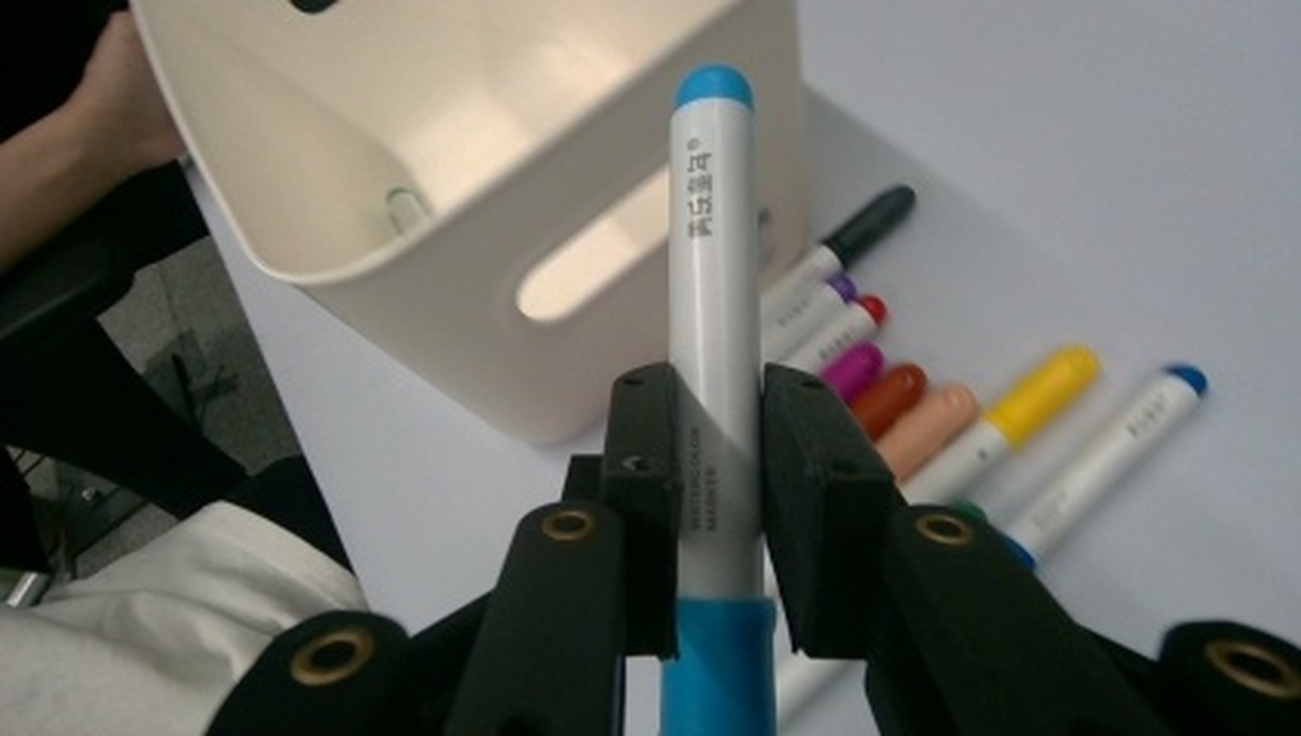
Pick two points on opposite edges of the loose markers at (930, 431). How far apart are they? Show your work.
Actual span ≈ 1.7 cm
Opposite edges: (911, 409), (943, 446)
Span in pixels = √((943 - 911)² + (446 - 409)²) = 49 px
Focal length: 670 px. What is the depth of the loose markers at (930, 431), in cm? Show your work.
Depth = focal length · actual span / span in pixels = 670 · 1.7 / 49 = 23.2 cm
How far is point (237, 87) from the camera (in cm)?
29.8
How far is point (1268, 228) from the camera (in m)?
0.246
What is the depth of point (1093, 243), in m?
0.261
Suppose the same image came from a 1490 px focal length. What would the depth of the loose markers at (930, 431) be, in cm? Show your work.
Depth = focal length · actual span / span in pixels = 1490 · 1.7 / 49 = 51.7 cm
